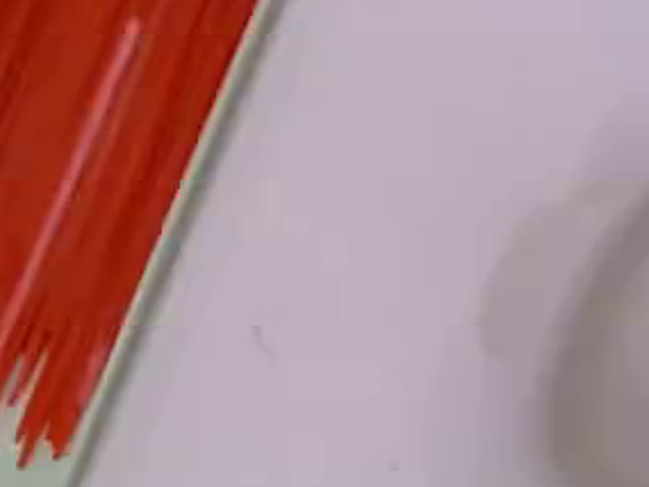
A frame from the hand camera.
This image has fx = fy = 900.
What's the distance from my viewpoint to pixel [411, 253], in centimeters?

35.0 centimeters

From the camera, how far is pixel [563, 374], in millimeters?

327 millimeters

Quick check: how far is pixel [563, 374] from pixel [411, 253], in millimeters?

73 millimeters

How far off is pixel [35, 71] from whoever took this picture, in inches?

15.9 inches

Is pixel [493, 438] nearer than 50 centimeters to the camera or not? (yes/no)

Yes

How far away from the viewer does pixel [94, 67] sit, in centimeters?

39.5 centimeters

